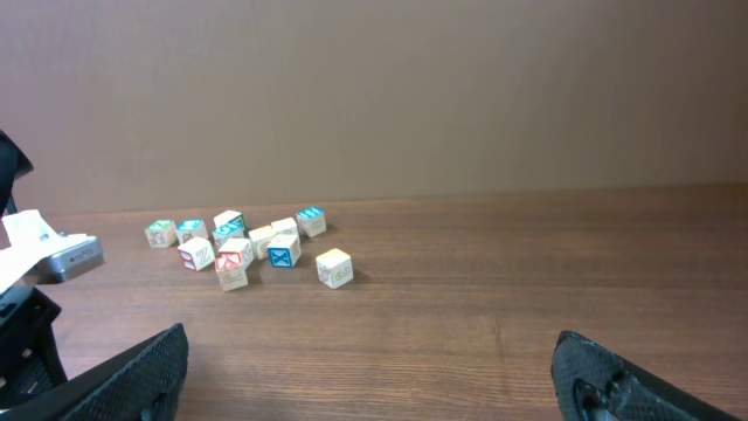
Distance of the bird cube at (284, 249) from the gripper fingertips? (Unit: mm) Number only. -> 378
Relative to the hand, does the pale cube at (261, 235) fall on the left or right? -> left
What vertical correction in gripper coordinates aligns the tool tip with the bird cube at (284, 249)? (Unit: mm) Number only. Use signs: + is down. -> 164
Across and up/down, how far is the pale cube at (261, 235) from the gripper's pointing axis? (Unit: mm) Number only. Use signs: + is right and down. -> [-143, 162]
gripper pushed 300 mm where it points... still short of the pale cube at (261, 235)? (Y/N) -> Y
